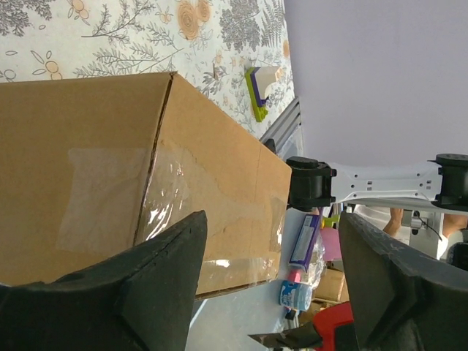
Still short of the box located at 110,153 after the jaws advance 0.056 metres straight ahead? Yes or no? No.
Is the tool tip left of the box located at 110,153? Yes or no? No.
